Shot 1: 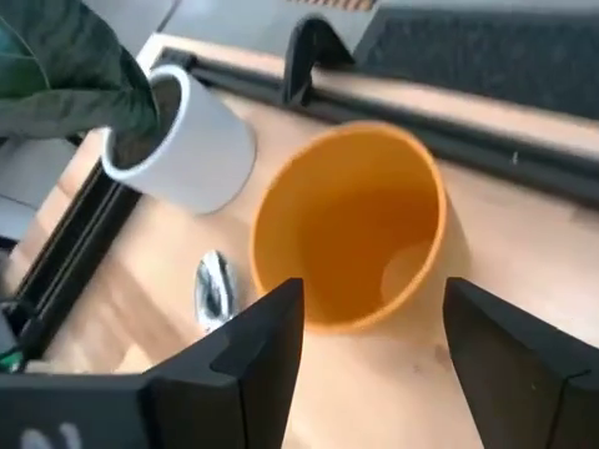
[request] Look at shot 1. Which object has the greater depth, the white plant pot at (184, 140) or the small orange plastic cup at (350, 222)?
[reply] the white plant pot
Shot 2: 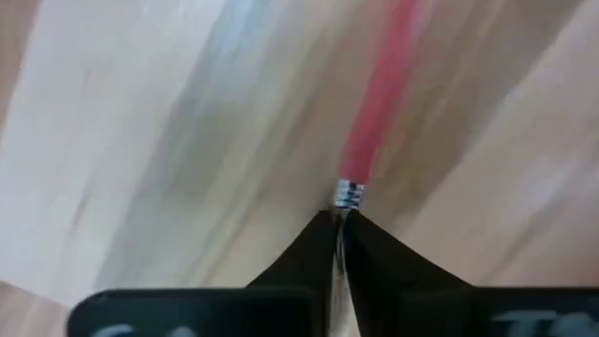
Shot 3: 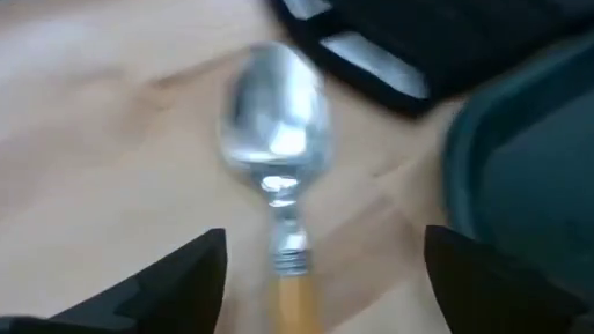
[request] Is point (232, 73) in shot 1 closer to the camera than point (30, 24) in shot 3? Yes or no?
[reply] no
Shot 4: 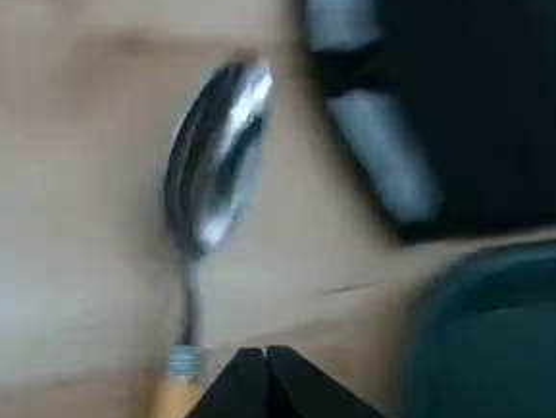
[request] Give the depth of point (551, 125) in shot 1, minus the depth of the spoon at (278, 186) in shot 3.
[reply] 2.7 in
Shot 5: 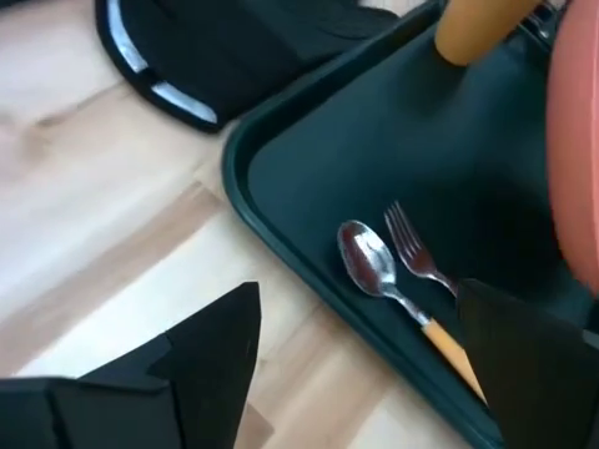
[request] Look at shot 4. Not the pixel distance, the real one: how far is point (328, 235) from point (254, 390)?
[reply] 5.2 in
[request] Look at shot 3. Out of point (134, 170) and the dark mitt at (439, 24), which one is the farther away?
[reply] the dark mitt at (439, 24)
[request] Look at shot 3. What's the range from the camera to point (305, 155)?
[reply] 5.6 in
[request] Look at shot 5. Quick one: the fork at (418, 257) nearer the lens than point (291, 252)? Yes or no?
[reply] no
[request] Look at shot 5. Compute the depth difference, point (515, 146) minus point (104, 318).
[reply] 6.7 in
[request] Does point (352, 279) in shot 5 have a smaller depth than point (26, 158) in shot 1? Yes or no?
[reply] yes
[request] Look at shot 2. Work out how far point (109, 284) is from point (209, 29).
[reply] 3.8 in
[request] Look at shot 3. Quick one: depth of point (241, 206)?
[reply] 5.5 in
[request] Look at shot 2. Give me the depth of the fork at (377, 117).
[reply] 3.8 in
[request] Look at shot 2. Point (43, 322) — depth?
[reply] 4.9 in
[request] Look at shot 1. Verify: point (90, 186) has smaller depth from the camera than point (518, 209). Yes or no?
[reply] no
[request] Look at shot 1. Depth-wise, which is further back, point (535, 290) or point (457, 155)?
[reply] point (457, 155)
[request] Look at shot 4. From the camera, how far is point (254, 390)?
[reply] 3.3 in
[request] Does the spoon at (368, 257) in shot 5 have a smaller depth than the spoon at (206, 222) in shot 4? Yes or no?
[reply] no
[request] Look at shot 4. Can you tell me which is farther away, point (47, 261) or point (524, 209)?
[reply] point (524, 209)
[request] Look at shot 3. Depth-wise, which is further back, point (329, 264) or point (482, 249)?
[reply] point (329, 264)
